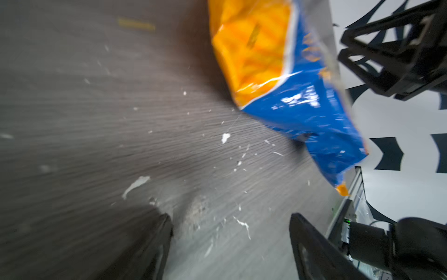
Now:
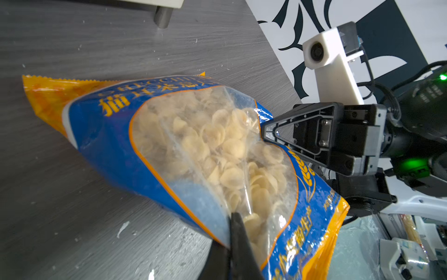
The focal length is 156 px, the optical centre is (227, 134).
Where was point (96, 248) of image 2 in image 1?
[82, 204]
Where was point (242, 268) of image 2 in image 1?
on the gripper
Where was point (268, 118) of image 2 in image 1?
moved
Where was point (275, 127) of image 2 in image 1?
moved
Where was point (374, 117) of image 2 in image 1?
moved
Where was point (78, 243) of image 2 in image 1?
[51, 177]
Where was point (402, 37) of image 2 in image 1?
out of view
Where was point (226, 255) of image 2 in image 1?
on the gripper
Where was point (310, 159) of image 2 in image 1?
moved
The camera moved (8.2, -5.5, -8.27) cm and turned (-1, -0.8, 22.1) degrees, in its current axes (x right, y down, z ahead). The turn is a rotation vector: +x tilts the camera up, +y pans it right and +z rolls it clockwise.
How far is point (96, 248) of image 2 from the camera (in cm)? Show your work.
Match in image 1: (82, 204)
Lens distortion: small, but non-square pixels can throw off triangulation
Depth ≈ 15.9 cm
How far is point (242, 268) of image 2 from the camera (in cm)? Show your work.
Match in image 1: it moves with the camera, so can't triangulate
Depth ≈ 5.7 cm
